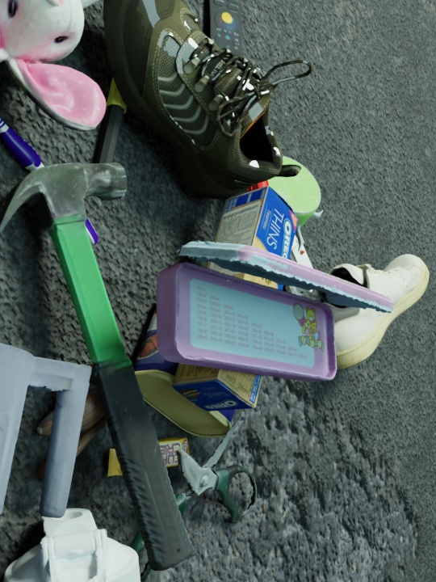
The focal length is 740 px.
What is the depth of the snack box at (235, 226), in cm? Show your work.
Opposite edges: (271, 187), (206, 410)
Real span: about 20.8 cm
Span in pixels = sqrt((271 - 206)^2 + (410 - 187)^2) = 232 px
Depth = focal length * real span / span in pixels = 740 * 20.8 / 232 = 66.3 cm
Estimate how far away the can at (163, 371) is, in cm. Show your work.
Opposite edges: (142, 335), (223, 436)
Real span: about 11.9 cm
Span in pixels = sqrt((223 - 142)^2 + (436 - 335)^2) = 129 px
Depth = focal length * real span / span in pixels = 740 * 11.9 / 129 = 68.3 cm
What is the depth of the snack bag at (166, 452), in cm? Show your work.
Opposite edges: (107, 463), (188, 449)
Real span: about 7.2 cm
Span in pixels = sqrt((188 - 107)^2 + (463 - 449)^2) = 82 px
Depth = focal length * real span / span in pixels = 740 * 7.2 / 82 = 65.0 cm
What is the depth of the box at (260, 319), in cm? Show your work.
Opposite edges: (158, 274), (392, 309)
Real span: about 18.7 cm
Span in pixels = sqrt((392 - 158)^2 + (309 - 274)^2) = 237 px
Depth = focal length * real span / span in pixels = 740 * 18.7 / 237 = 58.4 cm
